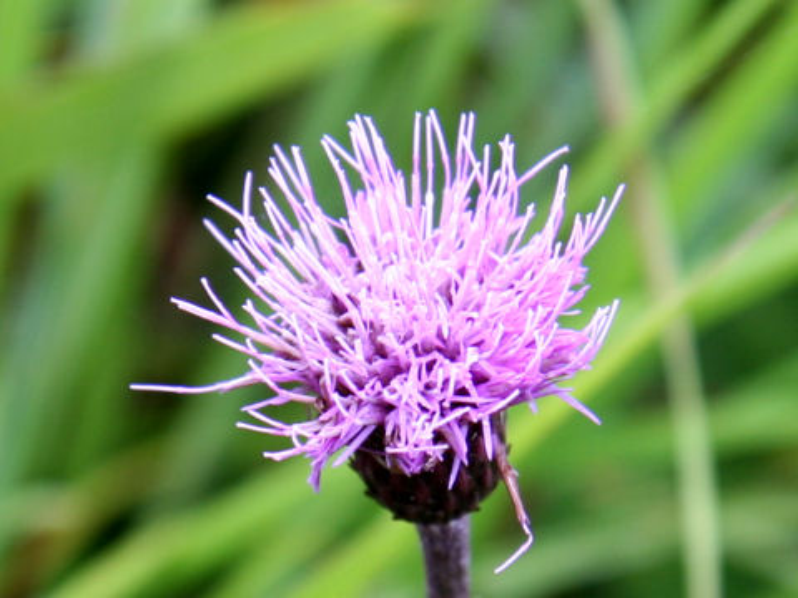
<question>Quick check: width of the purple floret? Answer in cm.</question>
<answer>About 3.3 cm</answer>
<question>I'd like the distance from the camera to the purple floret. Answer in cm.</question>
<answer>About 13.2 cm</answer>
